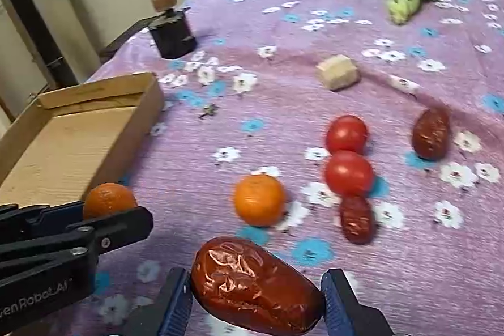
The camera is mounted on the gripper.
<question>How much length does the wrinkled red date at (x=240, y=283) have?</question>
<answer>1.8 inches.</answer>
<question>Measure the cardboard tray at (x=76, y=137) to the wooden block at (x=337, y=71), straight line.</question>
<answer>11.5 inches.</answer>
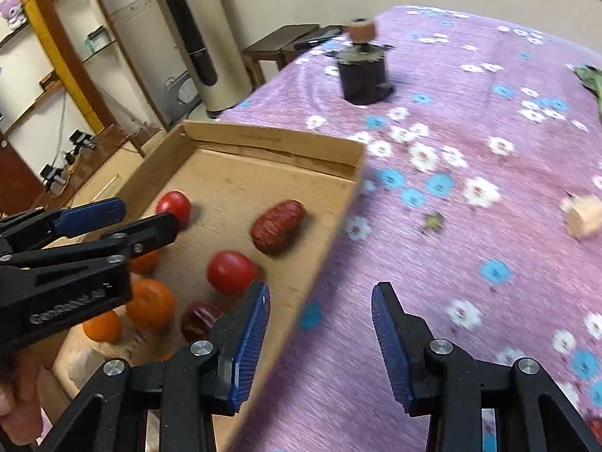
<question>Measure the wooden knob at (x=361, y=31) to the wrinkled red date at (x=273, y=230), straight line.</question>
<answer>8.8 inches.</answer>
